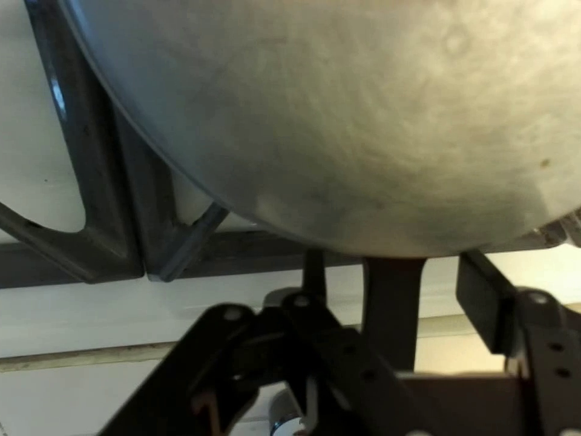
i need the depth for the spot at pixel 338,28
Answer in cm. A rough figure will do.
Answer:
Roughly 8 cm.
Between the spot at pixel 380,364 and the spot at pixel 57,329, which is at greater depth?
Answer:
The spot at pixel 57,329.
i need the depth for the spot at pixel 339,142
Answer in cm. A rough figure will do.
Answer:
Roughly 10 cm.
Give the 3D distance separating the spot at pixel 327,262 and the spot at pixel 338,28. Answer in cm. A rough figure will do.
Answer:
Roughly 16 cm.
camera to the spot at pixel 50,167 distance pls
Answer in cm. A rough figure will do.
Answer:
Roughly 20 cm.
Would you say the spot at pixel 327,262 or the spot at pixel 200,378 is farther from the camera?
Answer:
The spot at pixel 327,262.
